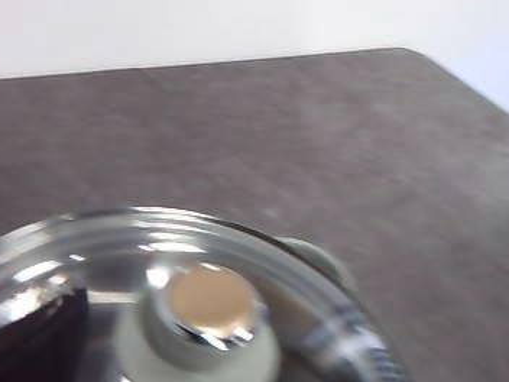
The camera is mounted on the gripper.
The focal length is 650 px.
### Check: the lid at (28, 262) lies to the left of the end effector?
yes

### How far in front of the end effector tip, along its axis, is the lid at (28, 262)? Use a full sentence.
Depth-wise, along the approach, the lid at (28, 262) lies in front of the fingers by 7.5 inches.

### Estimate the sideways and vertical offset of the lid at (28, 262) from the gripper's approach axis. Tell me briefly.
Shift 5.8 inches to the left and 3.6 inches down.

